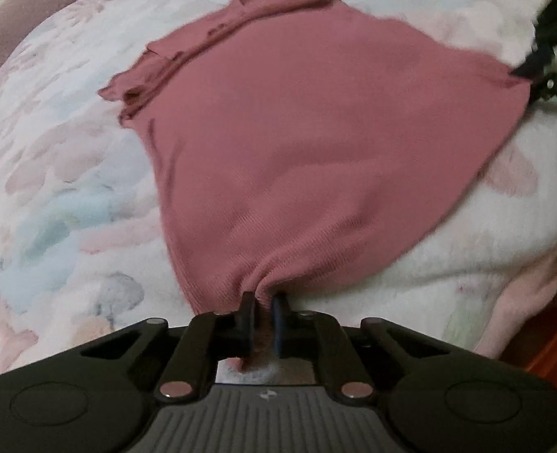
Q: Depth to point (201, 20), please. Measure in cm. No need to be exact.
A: Its depth is about 45 cm.
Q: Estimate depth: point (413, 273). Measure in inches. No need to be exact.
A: That's 6 in.
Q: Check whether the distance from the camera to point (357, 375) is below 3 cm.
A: No
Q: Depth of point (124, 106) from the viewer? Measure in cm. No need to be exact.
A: It's 35 cm away.
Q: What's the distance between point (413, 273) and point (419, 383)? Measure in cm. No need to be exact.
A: ~10 cm
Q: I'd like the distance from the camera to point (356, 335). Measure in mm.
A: Its depth is about 92 mm.
